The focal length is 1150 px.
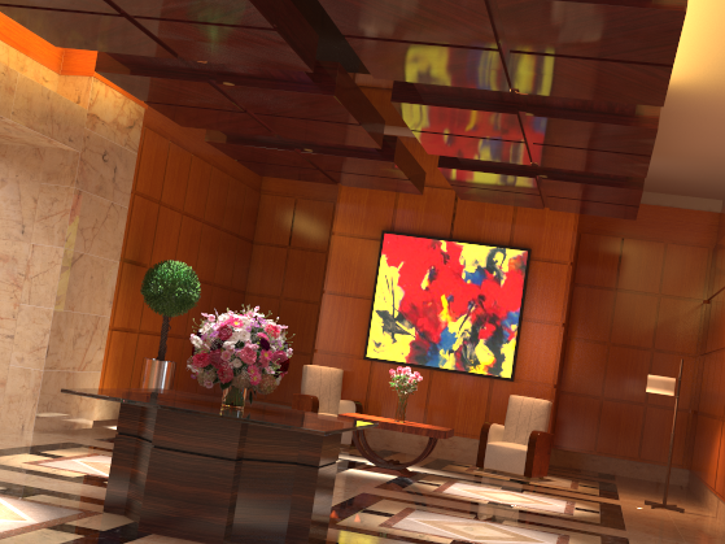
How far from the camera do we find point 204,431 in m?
6.66

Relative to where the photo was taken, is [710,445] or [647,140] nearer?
[647,140]

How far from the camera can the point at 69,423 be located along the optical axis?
1180cm

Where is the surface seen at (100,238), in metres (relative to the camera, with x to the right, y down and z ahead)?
(-2.71, -0.35, 11.94)

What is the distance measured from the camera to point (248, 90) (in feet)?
32.3

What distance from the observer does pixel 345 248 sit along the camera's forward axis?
50.8 feet

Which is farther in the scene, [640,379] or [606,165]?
[640,379]

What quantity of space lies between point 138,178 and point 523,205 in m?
4.65

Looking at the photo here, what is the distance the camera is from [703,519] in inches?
475

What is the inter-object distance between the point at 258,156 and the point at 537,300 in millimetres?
4182

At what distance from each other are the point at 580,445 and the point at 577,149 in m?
7.53

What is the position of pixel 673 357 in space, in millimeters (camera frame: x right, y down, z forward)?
(4512, 1239, 16603)

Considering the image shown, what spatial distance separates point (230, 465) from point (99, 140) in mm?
5873

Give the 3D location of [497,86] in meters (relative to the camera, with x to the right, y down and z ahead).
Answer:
(0.99, -1.36, 8.42)

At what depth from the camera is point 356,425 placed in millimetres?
7341

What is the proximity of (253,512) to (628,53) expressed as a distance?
142 inches

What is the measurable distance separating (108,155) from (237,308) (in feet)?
20.2

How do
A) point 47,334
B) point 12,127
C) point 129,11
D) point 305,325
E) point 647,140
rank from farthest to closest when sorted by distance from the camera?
point 305,325, point 47,334, point 12,127, point 647,140, point 129,11

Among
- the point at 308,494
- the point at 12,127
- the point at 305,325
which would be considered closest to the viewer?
the point at 308,494

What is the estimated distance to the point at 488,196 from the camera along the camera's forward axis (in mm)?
13786

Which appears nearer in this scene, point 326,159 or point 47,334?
point 47,334

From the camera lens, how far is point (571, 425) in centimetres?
1680

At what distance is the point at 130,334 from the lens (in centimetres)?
1383
